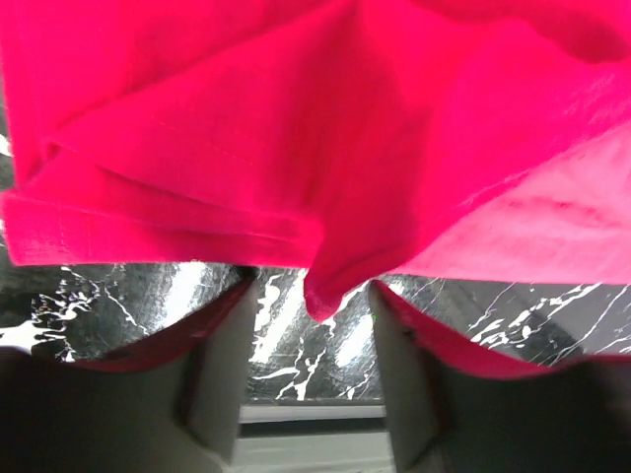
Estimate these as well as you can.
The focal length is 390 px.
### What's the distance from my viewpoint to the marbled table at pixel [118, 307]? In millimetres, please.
142 mm

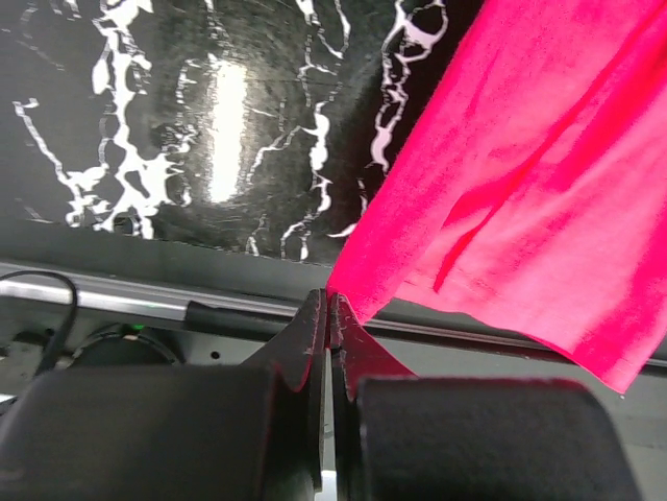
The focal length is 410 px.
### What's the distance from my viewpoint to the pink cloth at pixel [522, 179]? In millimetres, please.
218 mm

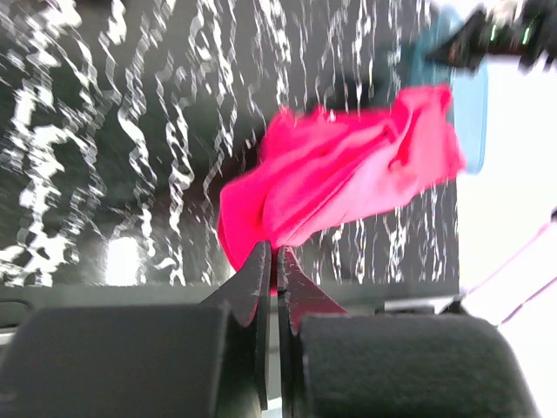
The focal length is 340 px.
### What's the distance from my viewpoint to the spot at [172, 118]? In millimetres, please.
420 mm

